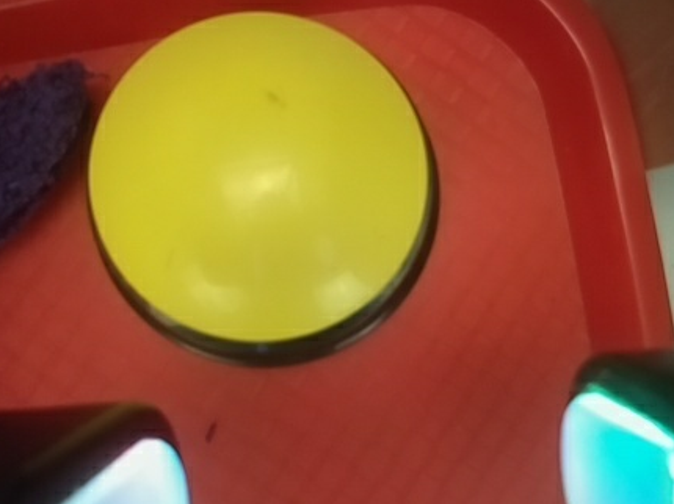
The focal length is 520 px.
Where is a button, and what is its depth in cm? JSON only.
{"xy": [264, 176], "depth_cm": 10.1}
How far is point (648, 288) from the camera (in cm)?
12.9
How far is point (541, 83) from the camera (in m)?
0.142
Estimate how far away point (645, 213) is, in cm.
12.9
